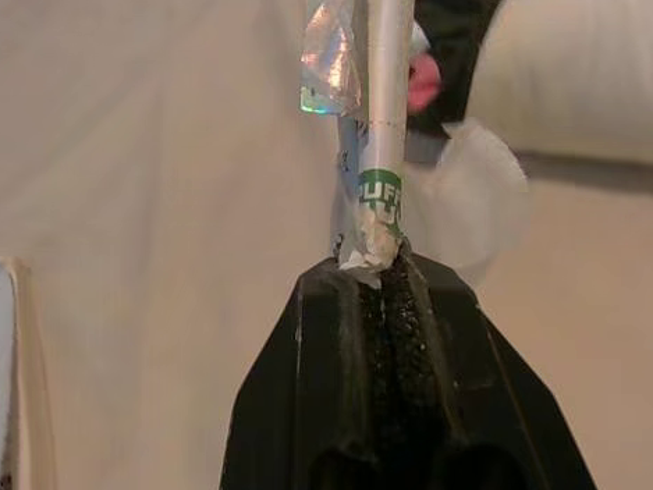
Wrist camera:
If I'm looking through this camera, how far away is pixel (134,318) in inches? Roughly 12.4 inches.
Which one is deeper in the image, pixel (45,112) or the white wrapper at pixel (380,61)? Pixel (45,112).
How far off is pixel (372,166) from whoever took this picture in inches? Roughly 3.6 inches.
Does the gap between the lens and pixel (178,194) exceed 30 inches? No.
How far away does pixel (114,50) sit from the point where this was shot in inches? Roughly 20.5 inches.
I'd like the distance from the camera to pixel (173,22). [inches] Roughly 20.6 inches.
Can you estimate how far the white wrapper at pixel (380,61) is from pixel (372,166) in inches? Roughly 0.8 inches.
